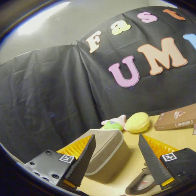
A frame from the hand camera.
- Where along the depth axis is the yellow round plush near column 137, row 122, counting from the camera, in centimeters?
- about 46 cm
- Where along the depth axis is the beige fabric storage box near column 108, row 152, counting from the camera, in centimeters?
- about 26 cm
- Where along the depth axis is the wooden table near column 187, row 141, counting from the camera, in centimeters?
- about 18 cm
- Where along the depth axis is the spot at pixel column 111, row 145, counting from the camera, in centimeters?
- about 28 cm
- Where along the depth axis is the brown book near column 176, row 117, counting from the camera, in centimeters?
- about 33 cm
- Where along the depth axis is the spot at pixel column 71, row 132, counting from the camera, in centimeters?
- about 88 cm
